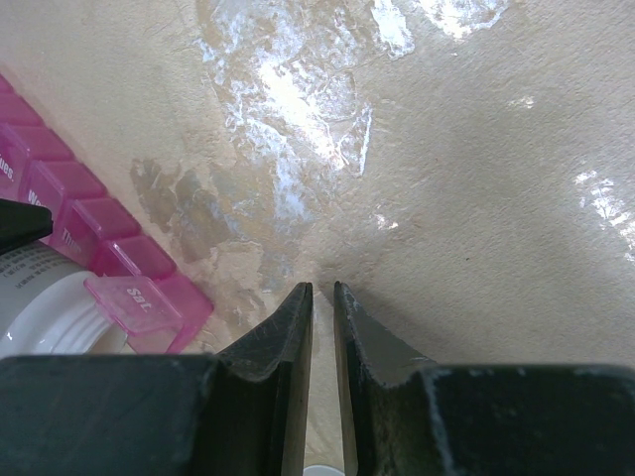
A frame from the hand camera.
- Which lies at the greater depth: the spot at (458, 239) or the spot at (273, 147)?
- The spot at (273, 147).
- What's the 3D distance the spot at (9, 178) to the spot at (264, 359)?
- Approx. 20 centimeters.
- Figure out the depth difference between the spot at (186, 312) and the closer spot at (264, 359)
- Approx. 10 centimeters.
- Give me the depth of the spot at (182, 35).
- Approx. 16 centimeters.
